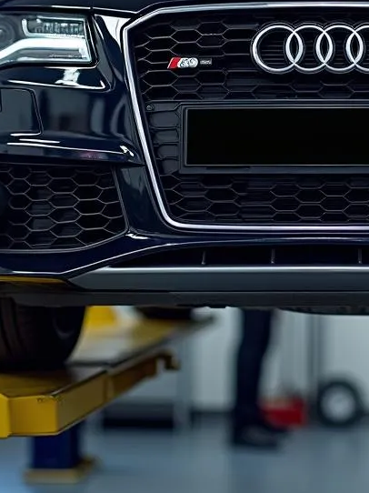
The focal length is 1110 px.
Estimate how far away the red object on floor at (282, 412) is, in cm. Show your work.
Endpoints: (263, 411), (308, 411)
True size ≈ 30.0 cm
Apparent size = 308 − 263 = 45 px
Distance = focal length × true size ÷ apparent size = 1110 × 30.0 ÷ 45 = 740.0 cm
